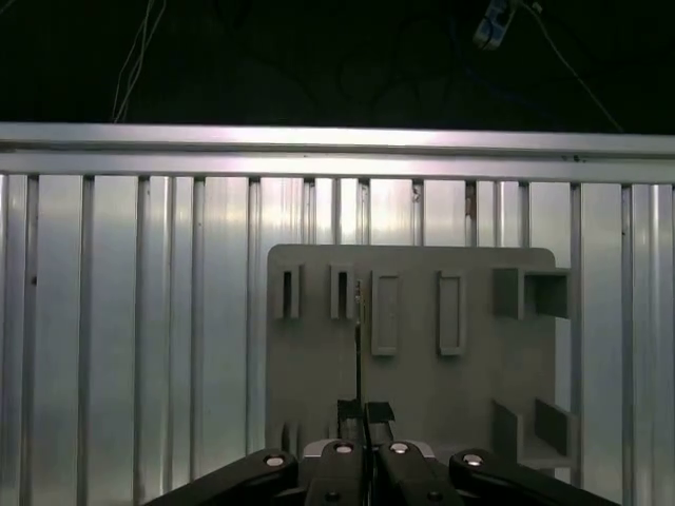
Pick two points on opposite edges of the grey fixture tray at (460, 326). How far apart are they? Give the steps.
True size ≈ 20.6 cm
Edge pixels: (267, 353), (554, 358)
Size in pixels = sqrt((554 - 267)^2 + (358 - 353)^2) = 287 px
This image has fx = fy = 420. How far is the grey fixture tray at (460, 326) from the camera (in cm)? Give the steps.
Distance = focal length * true size / size in pixels = 420 * 20.6 / 287 = 30.1 cm
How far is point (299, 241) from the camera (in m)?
0.30
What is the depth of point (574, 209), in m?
0.31
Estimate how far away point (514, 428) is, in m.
0.26
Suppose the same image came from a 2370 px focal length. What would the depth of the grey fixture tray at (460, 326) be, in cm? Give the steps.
Distance = focal length * true size / size in pixels = 2370 * 20.6 / 287 = 170.1 cm
